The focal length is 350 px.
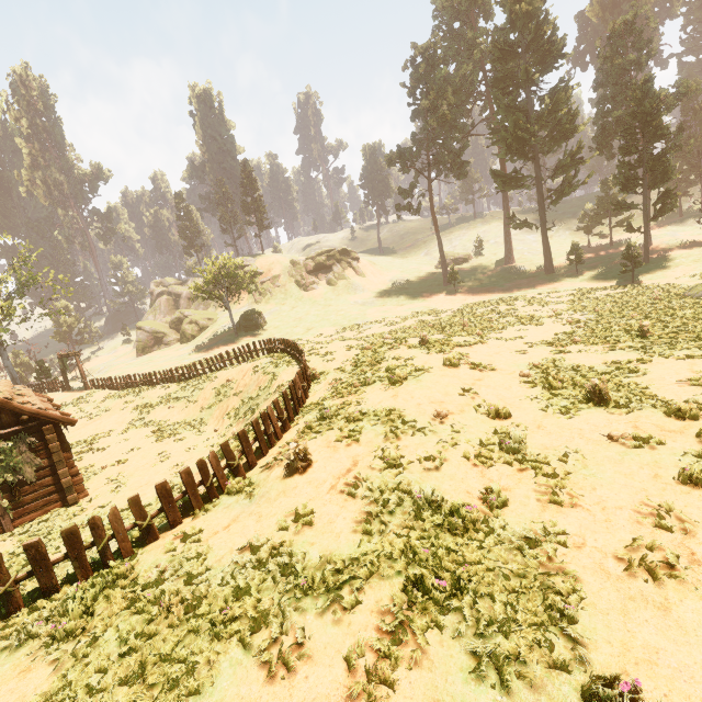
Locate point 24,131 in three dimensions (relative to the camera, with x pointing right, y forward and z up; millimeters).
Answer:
(-69901, 75188, 47110)

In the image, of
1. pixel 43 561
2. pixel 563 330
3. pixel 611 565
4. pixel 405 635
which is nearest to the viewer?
pixel 405 635

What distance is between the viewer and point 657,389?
417 inches

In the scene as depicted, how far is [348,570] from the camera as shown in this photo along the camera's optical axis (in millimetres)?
6270

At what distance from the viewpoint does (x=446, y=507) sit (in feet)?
24.2

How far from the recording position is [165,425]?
76.2 ft

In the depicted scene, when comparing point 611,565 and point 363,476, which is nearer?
point 611,565

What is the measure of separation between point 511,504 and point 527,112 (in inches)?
1929

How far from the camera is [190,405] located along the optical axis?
24266 mm

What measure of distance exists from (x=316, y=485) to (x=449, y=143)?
5062cm

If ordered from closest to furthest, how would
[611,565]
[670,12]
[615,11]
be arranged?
[611,565]
[615,11]
[670,12]

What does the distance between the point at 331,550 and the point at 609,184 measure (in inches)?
2194

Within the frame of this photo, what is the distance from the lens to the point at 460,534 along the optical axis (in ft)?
21.9

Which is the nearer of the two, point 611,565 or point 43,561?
point 611,565

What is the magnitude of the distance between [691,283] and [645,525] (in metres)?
30.5

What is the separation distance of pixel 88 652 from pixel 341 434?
6409mm

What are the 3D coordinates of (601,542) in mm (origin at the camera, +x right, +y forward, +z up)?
(4176, 5848, -3189)

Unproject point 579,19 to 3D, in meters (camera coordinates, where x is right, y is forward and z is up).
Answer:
(44.22, 67.88, 64.16)

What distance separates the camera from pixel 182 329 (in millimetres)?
53375

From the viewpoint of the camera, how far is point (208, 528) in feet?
27.1

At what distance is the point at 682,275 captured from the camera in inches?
1141

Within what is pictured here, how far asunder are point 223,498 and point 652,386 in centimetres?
1315

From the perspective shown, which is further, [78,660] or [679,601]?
[78,660]
